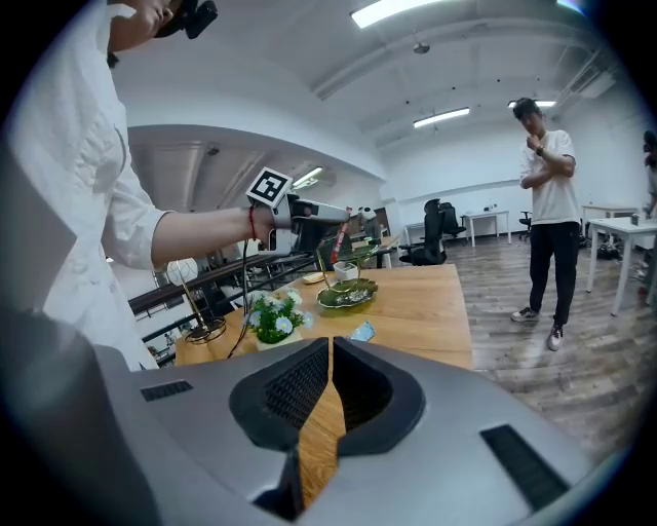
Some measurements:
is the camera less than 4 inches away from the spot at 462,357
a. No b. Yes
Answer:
a.
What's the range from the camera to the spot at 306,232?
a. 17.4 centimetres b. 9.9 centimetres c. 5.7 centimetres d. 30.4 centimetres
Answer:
d.
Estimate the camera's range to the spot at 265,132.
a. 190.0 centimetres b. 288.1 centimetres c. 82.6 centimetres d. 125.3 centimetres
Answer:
d.
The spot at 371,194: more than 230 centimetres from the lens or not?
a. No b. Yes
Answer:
b.
